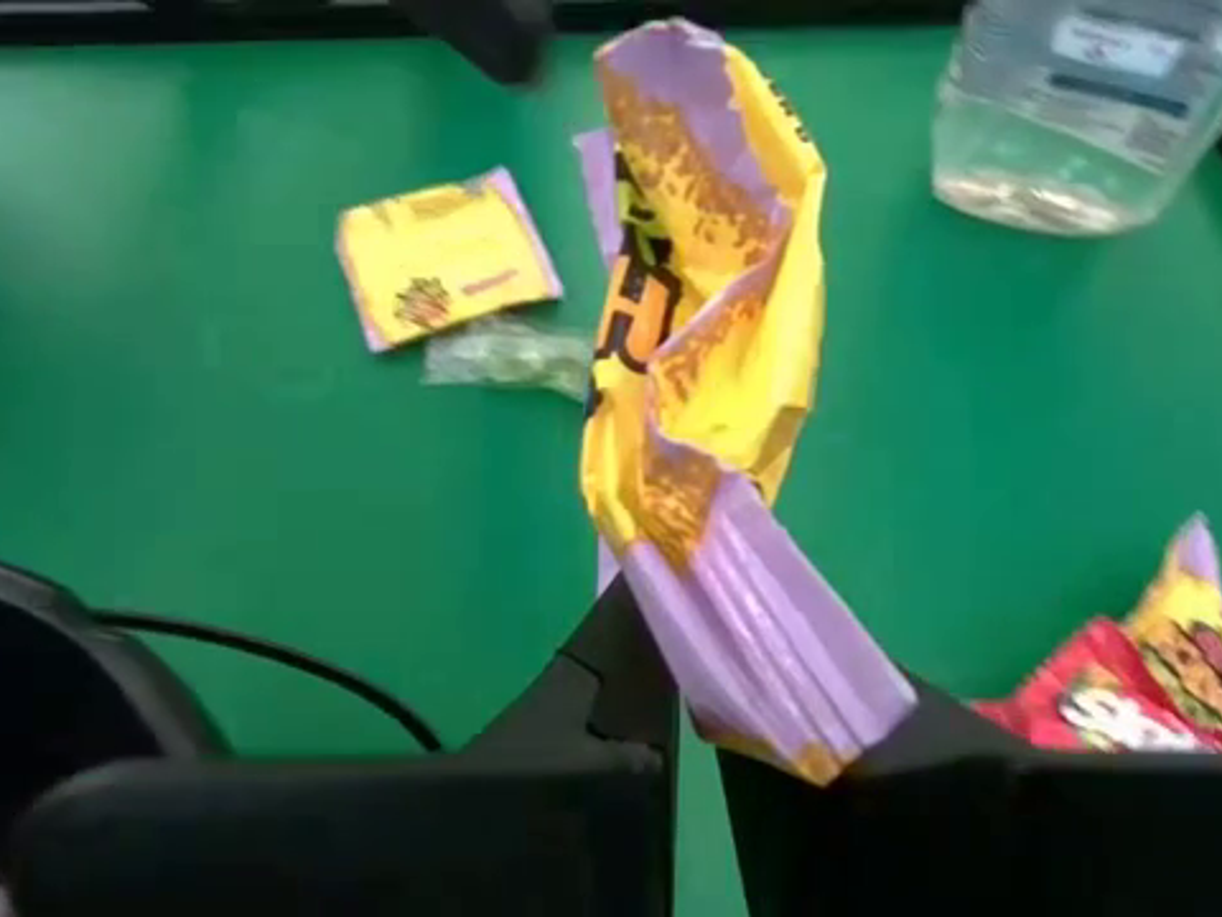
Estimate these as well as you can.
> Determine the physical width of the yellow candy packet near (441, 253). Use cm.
roughly 7.8 cm
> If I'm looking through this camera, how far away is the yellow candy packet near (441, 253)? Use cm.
roughly 34.2 cm
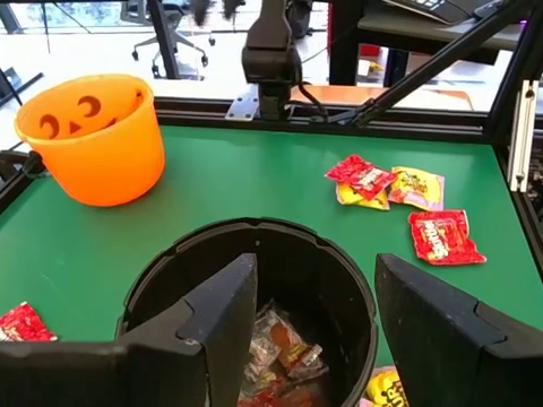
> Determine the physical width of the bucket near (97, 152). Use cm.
roughly 14.7 cm
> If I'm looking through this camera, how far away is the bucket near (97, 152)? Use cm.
roughly 43.6 cm
